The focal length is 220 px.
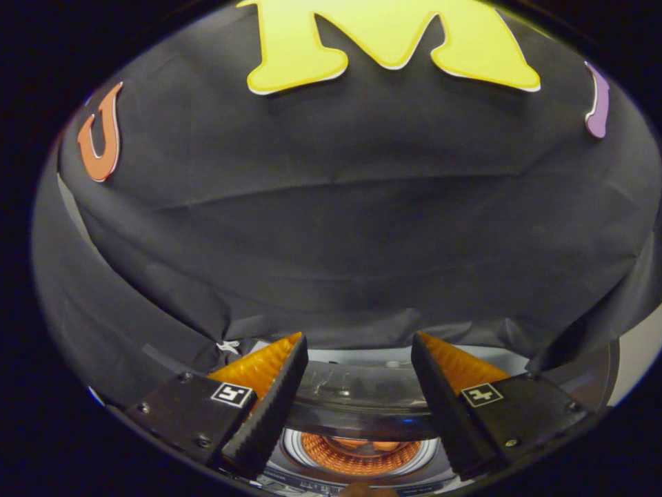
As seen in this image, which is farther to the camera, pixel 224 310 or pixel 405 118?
pixel 224 310

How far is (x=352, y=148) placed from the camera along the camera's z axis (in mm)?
270

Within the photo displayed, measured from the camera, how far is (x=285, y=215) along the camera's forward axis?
390 millimetres

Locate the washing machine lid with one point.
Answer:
(356,400)

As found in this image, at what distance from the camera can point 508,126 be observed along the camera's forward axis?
0.184m

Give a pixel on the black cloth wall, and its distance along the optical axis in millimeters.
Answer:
(356, 228), 394 millimeters

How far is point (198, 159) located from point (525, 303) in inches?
42.21

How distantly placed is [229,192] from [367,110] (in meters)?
0.270

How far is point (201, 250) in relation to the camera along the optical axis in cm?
51.4

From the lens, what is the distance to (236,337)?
3.069 ft

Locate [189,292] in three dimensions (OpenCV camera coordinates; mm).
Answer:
(-581, 195, 749)

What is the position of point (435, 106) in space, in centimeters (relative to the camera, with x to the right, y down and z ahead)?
(12.0, -20.6, 19.7)

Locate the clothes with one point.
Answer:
(360, 445)

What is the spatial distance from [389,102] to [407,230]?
256 mm

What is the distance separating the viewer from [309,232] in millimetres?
419

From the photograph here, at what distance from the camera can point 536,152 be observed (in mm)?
197

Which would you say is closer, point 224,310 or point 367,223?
point 367,223

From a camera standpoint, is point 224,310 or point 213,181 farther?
point 224,310

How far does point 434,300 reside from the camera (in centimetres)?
60.2

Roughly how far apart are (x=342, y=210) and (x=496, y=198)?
268 millimetres
